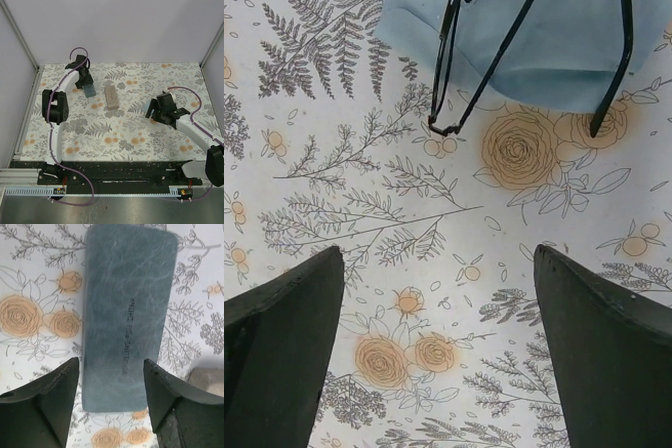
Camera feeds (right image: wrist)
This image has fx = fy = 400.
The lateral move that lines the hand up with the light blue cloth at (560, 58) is 0.058 metres to the right.
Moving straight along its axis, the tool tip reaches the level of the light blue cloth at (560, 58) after 0.093 metres.
